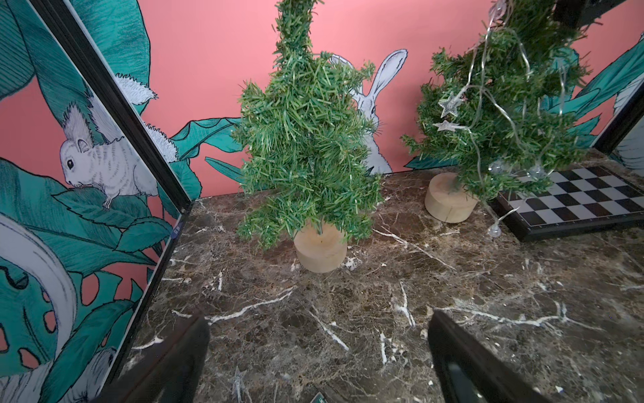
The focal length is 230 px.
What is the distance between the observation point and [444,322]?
8.5 cm

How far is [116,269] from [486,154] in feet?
2.239

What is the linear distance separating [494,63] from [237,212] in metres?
0.564

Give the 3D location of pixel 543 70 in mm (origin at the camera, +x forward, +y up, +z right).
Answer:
(284, 148, 287)

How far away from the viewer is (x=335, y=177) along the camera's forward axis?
0.268 meters

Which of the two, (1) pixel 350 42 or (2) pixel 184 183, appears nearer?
(1) pixel 350 42

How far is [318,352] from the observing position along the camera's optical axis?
35.1 centimetres

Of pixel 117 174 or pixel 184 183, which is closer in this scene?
pixel 117 174

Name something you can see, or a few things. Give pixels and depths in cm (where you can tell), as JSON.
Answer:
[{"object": "thin string light", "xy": [483, 81]}, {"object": "black-and-white chessboard", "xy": [575, 198], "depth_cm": 46.5}]

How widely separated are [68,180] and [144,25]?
28.6 cm

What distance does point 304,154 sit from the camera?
0.838 feet

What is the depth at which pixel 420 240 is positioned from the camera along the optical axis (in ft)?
1.546

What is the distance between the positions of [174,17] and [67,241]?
1.309ft

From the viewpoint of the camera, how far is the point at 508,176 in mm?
328

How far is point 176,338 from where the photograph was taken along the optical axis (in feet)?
0.256

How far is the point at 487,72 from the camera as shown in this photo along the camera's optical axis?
301mm

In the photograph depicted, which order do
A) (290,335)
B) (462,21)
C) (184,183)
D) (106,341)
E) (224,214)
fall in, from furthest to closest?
(184,183), (224,214), (462,21), (106,341), (290,335)

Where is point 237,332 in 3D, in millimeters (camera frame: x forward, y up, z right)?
(384, -218, -133)
